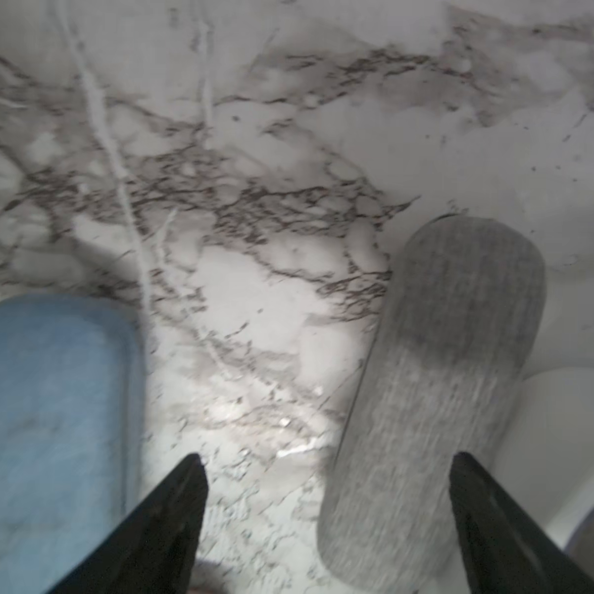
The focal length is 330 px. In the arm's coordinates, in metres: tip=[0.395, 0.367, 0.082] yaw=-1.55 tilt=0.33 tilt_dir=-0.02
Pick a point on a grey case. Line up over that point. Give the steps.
Grey case: at (440, 392)
Going straight down, the gripper lands at: (330, 380)
Gap right in the image ~ 0.042 m
Gap up in the image ~ 0.010 m (measured parallel to the ground, though from here the point appears below the landing spot)
Image right, in the arm's axes = (cos(yaw), sin(yaw)) = (cos(-1.55), sin(-1.55)) = (0.021, -1.000)
Image up, in the arm's axes = (-sin(yaw), cos(yaw)) = (1.000, 0.021)
Move = gap right * image right + gap up * image up = 0.042 * (0.021, -1.000) + 0.010 * (1.000, 0.021) = (0.011, -0.042) m
New position = tip + move = (0.395, 0.367) + (0.011, -0.042) = (0.406, 0.325) m
Distance to move = sqrt(0.011**2 + (-0.042)**2) = 0.043 m
Already lined up (within 0.02 m)? 0.043 >= 0.02, so no
